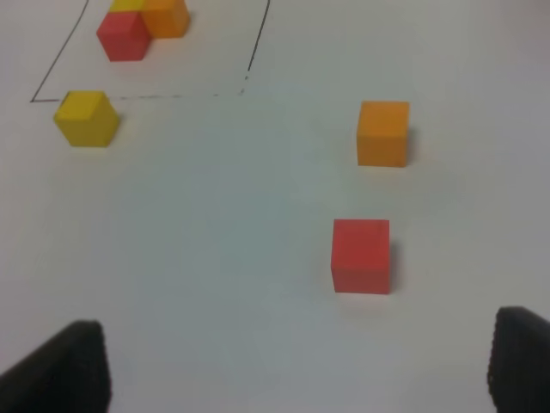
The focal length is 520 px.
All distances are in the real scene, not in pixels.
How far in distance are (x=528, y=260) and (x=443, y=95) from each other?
18.7cm

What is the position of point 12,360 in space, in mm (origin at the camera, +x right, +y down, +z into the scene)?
(-198, 115, 396)

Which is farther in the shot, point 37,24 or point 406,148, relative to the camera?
point 37,24

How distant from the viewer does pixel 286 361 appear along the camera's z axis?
1.198 feet

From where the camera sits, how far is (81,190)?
497 millimetres

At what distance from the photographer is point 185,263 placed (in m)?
0.428

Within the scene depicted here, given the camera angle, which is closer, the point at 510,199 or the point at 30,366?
the point at 30,366

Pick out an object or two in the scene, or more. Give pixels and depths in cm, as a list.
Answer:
- loose yellow cube (86, 118): 49.9 cm
- loose orange cube (383, 132): 42.9 cm

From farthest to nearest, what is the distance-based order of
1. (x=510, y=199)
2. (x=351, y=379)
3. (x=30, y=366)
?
(x=510, y=199) > (x=351, y=379) > (x=30, y=366)

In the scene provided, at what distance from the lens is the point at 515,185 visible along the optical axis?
428 mm

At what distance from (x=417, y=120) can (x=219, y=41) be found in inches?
10.06

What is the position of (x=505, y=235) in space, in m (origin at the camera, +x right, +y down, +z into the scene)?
(0.174, 0.021, 0.402)

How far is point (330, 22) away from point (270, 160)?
21.1 centimetres

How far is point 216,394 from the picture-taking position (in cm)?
35.8

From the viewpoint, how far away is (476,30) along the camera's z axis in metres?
0.551

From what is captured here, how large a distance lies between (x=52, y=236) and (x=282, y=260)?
20.9 cm

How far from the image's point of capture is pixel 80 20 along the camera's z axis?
0.687 metres

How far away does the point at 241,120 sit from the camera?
20.60 inches
